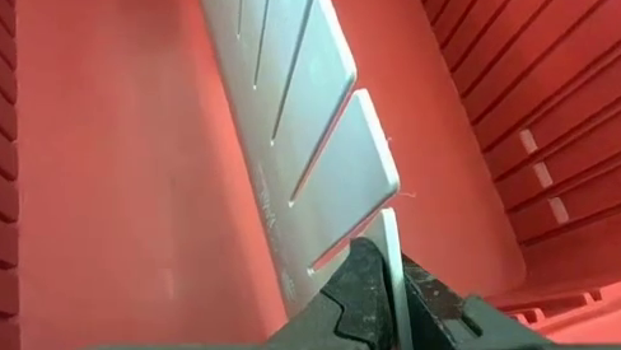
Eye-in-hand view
The image puts the point at (x=532, y=3) at a depth of 25 centimetres.
The Euclidean distance from the point at (x=87, y=126) to the point at (x=493, y=98) measures 27 centimetres.
Given the point at (x=23, y=205) and the point at (x=493, y=98), the farther one from the lens is the point at (x=493, y=98).
